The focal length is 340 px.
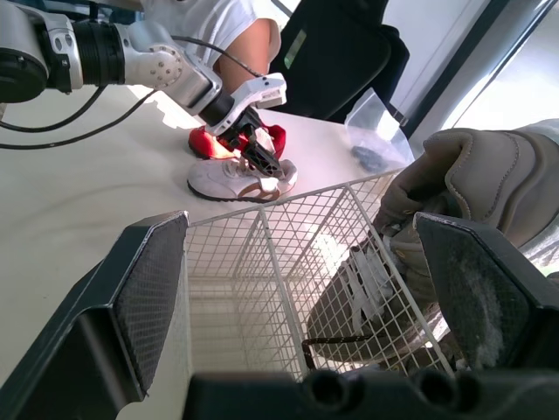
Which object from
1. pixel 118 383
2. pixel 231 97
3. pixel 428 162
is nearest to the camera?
pixel 118 383

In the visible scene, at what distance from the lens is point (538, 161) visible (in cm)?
18.5

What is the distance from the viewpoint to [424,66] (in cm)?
108.3

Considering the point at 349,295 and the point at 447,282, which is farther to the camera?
the point at 349,295

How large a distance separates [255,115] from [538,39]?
96.9 cm

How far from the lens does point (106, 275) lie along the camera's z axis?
2.49 inches

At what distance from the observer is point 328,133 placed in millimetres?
811

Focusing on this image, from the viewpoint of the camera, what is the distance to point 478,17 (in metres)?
0.97

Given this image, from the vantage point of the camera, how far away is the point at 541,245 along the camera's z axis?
203 millimetres

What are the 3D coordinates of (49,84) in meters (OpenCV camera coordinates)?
(-0.215, -0.113, 0.316)

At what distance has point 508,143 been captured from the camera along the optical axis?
0.624 feet

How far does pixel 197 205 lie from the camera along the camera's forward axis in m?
0.48

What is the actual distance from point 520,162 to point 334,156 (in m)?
0.57

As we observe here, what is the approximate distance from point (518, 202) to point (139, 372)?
0.666ft

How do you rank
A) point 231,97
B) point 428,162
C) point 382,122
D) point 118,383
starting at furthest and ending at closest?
1. point 382,122
2. point 231,97
3. point 428,162
4. point 118,383

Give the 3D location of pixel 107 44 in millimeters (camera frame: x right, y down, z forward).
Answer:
(-167, -157, 329)

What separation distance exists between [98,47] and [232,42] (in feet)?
1.81

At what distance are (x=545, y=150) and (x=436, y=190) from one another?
0.240ft

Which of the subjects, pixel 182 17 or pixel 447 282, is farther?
pixel 182 17

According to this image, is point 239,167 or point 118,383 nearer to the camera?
point 118,383

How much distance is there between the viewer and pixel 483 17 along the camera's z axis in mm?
968

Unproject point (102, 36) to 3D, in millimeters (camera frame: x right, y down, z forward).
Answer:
(-171, -163, 327)

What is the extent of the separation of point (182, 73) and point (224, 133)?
96mm
